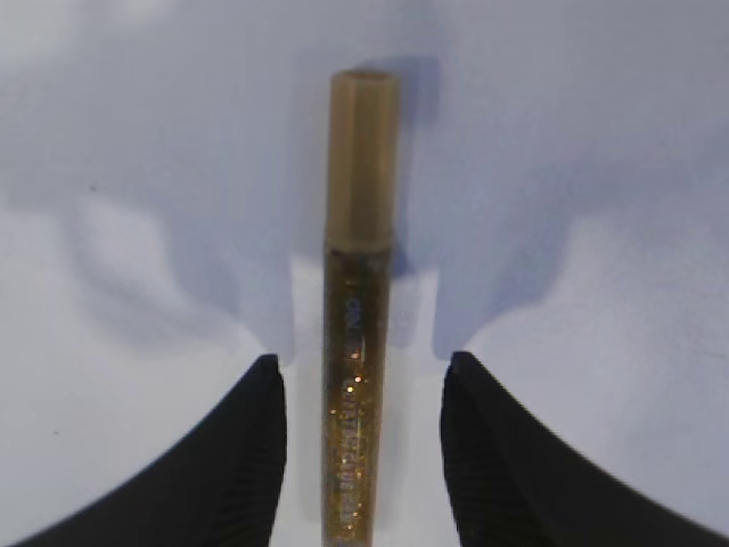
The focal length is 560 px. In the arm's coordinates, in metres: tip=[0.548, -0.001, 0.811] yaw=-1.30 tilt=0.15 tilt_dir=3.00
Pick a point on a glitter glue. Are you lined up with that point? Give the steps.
Glitter glue: at (355, 343)
Where the gripper would land: (362, 361)
Offset right in the image ~ -0.002 m
Offset up in the image ~ 0.005 m
Image right, in the arm's axes = (cos(yaw), sin(yaw)) = (cos(-1.30), sin(-1.30)) = (0.267, -0.964)
Image up, in the arm's axes = (-sin(yaw), cos(yaw)) = (0.964, 0.267)
Move = offset right * image right + offset up * image up = -0.002 * (0.267, -0.964) + 0.005 * (0.964, 0.267) = (0.004, 0.003) m
Goal = tip + move = (0.548, -0.001) + (0.004, 0.003) = (0.552, 0.002) m
Length of the move = sqrt(0.004**2 + 0.003**2) = 0.005 m
Lined up (within 0.02 m)? 0.005 < 0.02, so yes
